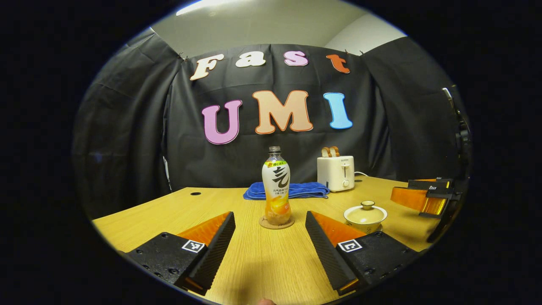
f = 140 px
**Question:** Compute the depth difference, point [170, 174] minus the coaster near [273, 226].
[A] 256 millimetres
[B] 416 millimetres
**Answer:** [B]

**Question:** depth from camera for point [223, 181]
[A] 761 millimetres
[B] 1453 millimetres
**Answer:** [A]

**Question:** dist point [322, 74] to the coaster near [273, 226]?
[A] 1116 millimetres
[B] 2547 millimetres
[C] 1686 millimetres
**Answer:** [A]

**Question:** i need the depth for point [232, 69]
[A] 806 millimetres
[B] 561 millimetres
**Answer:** [A]

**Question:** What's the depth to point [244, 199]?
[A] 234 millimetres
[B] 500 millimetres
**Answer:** [B]

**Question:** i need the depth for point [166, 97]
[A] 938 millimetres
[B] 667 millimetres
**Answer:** [B]

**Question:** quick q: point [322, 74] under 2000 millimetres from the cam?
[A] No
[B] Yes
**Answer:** [B]

